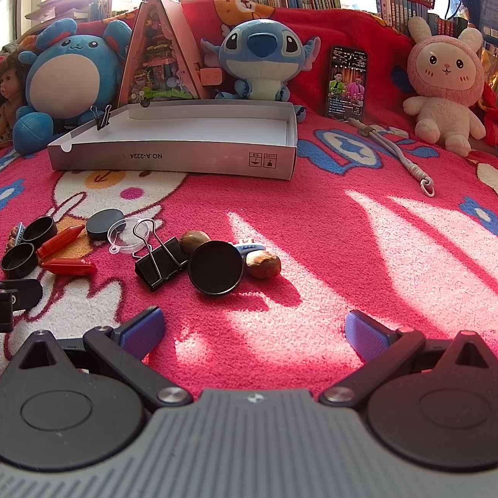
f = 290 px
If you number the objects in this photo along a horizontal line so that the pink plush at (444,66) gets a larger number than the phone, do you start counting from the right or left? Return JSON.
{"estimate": "left"}
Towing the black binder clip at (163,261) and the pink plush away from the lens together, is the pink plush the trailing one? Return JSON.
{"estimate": "no"}
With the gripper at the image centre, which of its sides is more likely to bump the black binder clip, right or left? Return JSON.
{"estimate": "left"}
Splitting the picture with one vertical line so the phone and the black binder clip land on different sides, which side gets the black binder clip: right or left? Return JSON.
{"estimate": "left"}
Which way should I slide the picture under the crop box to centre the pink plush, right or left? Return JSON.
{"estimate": "left"}
